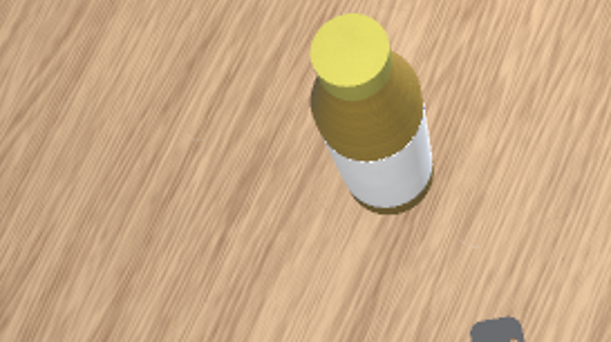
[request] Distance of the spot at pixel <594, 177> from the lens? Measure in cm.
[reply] 42.9 centimetres.
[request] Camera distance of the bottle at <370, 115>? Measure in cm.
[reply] 33.4 centimetres.
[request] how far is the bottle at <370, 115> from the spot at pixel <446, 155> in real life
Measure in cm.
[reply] 12.6 centimetres.
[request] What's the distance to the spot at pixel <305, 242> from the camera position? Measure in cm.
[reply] 44.9 centimetres.
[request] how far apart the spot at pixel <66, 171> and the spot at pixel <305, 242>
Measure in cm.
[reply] 15.2 centimetres.
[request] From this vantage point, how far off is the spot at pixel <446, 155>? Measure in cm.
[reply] 44.9 centimetres.
